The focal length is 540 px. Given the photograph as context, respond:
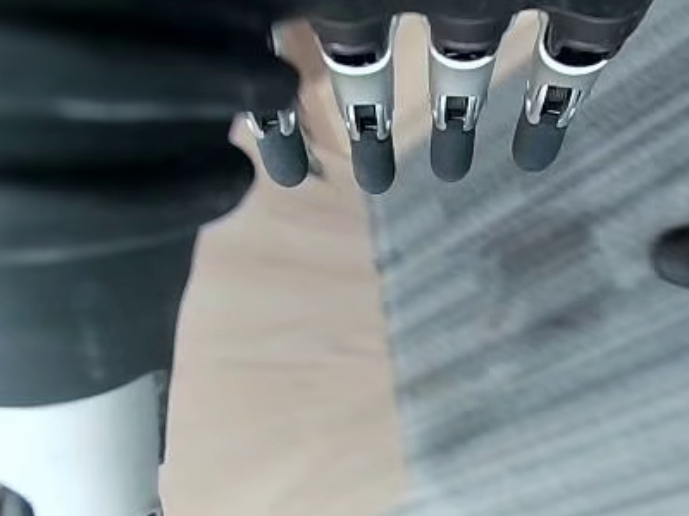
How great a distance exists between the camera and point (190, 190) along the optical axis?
6.2 centimetres

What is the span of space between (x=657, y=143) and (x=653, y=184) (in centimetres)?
4.1

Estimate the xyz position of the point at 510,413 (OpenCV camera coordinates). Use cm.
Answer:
(19.4, 18.2, 62.2)

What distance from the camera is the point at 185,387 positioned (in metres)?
0.39

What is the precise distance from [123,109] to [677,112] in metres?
0.62

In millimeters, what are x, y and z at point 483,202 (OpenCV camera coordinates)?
(164, -66, 646)

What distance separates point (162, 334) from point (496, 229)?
601 mm

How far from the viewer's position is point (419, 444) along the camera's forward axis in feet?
2.22

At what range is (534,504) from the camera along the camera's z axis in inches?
23.82

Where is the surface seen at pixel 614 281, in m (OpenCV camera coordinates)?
(0.285, 0.025, 0.572)

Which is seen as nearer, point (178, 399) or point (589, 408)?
point (178, 399)

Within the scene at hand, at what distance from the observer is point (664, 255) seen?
54.7 cm

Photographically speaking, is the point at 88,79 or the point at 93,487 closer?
the point at 88,79

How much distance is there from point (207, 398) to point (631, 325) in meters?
0.43

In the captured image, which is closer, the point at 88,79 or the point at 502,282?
the point at 88,79

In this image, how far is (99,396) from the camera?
63 millimetres

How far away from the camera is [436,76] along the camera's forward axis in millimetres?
147

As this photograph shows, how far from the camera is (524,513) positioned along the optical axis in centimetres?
61.1

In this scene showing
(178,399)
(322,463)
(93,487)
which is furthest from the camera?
(322,463)

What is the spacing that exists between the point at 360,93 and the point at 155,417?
93 millimetres

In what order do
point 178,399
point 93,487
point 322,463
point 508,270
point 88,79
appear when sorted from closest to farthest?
point 88,79 < point 93,487 < point 178,399 < point 322,463 < point 508,270

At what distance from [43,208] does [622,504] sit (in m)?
0.66

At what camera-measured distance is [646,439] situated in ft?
1.81
